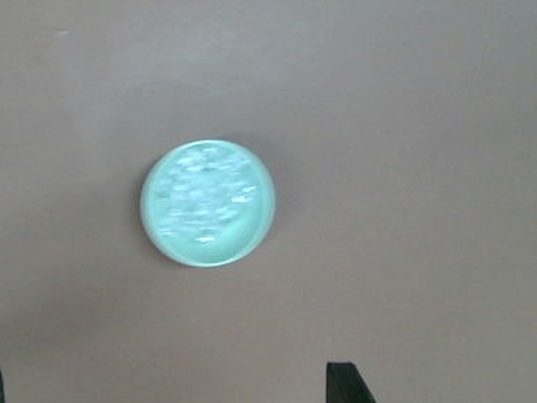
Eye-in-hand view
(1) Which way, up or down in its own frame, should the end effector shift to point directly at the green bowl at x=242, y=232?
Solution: To aim directly at the green bowl at x=242, y=232, the end effector must shift, in its own frame, down.
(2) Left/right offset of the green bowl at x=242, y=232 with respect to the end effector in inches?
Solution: In the left-right direction, the green bowl is displaced from the claw by 2.3 inches to the right.
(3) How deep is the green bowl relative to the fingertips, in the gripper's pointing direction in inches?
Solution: The remaining forward travel before the fingers are even with the green bowl is 17.0 inches.
